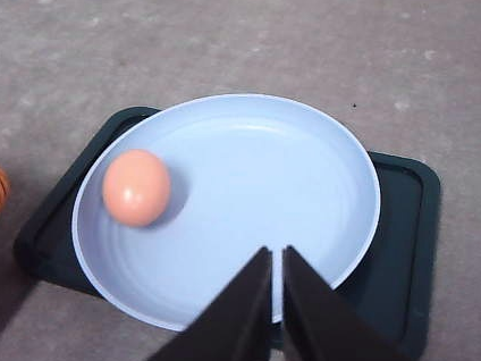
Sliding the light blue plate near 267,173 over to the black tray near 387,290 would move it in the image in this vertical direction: down.
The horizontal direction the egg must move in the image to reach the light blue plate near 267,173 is right.
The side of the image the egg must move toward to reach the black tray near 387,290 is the right.
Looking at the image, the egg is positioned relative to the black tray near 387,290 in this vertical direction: up.
